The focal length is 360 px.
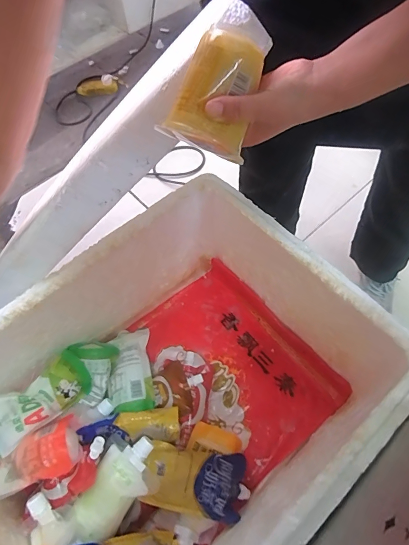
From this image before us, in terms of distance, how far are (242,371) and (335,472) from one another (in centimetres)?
32.3

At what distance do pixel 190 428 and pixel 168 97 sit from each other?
524 millimetres

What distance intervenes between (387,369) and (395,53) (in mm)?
391

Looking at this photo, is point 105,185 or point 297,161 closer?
point 105,185

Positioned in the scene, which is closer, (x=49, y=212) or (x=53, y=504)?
(x=49, y=212)

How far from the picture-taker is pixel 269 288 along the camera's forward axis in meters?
0.65

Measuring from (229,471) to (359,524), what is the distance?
0.28 m

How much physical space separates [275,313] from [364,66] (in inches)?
18.08

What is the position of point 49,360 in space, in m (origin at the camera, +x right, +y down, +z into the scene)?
(-0.272, 0.154, 0.620)

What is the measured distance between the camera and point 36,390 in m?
0.57

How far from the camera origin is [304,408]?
656 mm

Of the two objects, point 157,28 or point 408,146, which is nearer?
point 408,146

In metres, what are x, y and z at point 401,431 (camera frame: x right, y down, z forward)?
(0.218, 0.176, 0.400)

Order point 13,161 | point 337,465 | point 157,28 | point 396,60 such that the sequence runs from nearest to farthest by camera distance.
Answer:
point 396,60
point 337,465
point 13,161
point 157,28

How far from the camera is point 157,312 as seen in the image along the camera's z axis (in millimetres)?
759

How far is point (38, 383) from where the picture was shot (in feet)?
1.89

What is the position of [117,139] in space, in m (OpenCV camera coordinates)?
(-0.098, -0.149, 0.397)

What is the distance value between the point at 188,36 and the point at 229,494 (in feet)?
2.68

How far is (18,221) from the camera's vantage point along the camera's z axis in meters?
1.26

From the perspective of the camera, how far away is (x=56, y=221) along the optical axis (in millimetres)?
458

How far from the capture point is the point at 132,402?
1.976 ft

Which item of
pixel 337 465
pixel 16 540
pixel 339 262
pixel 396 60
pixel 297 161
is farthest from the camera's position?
pixel 339 262

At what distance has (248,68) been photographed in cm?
30.6
